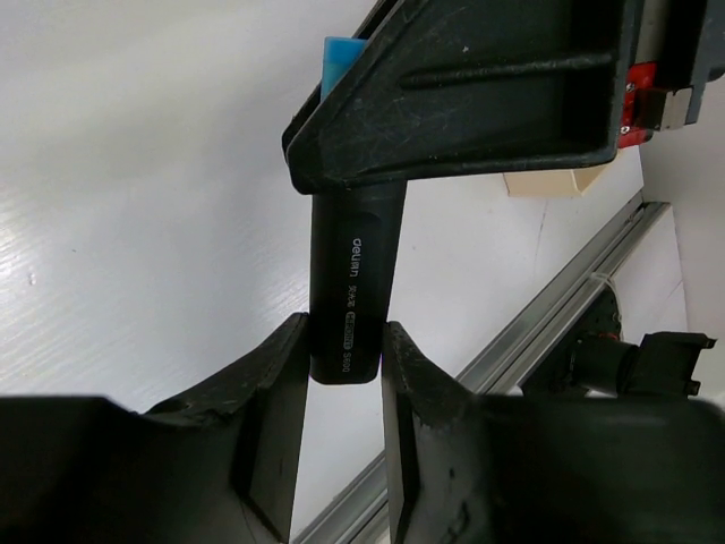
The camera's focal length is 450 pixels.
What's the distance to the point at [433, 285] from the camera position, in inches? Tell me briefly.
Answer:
The depth of the point at [433, 285] is 15.3 inches.
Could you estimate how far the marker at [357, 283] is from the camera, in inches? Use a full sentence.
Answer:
The range from the camera to the marker at [357, 283] is 5.4 inches.
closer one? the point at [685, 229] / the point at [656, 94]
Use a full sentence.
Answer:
Out of the point at [685, 229] and the point at [656, 94], closest to the camera is the point at [656, 94].
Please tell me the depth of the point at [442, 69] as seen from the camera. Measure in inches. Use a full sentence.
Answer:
Along the camera's viewing axis, the point at [442, 69] is 4.2 inches out.
